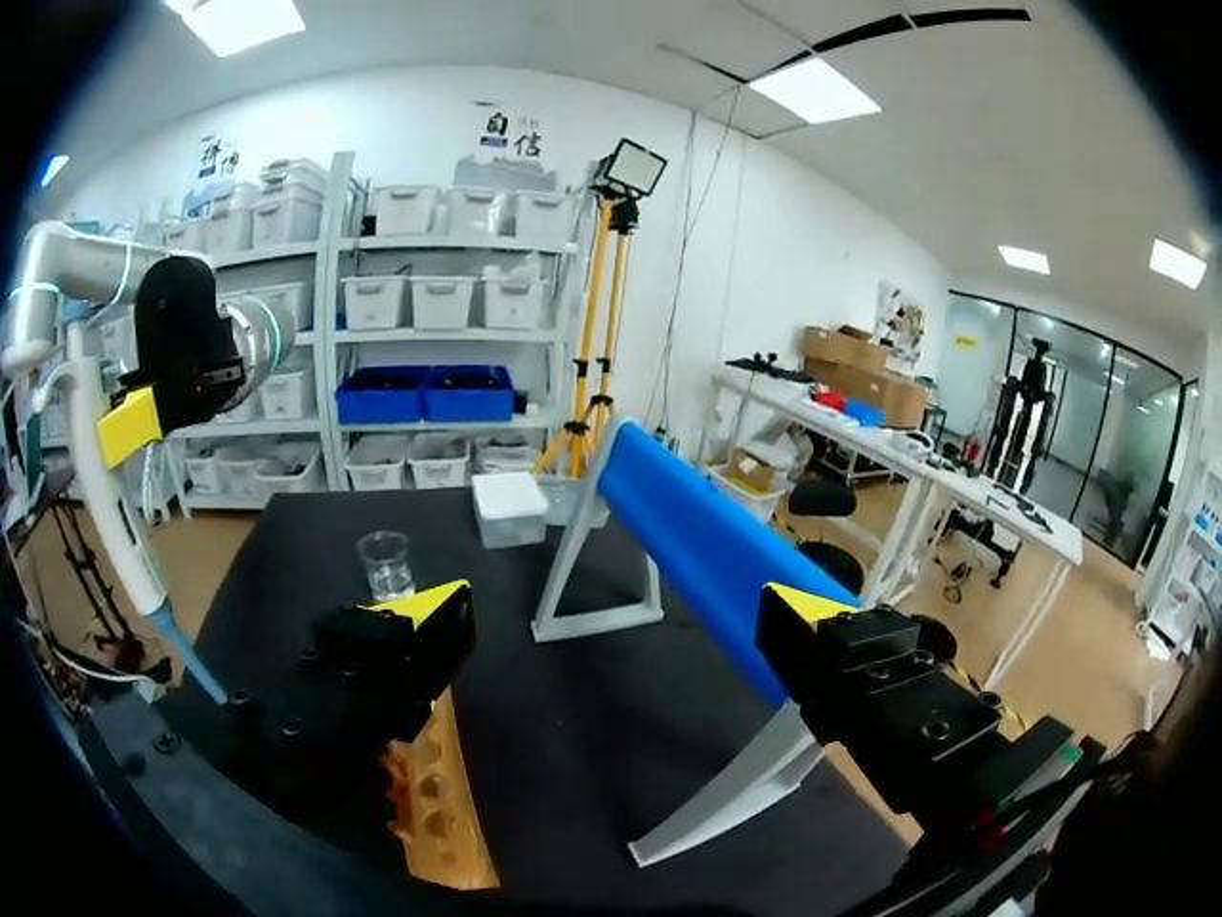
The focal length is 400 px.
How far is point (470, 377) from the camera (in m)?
2.072
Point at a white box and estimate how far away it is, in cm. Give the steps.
Position in the image: (512, 509)
Edge pixels: (474, 513), (548, 505)
Apparent size = sqrt((548 - 474)^2 + (513 - 505)^2) = 74 px
Actual size: about 11.4 cm
Depth = focal length * actual size / apparent size = 400 * 11.4 / 74 = 61.6 cm
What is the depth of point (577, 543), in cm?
39.7
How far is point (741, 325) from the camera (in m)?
2.828
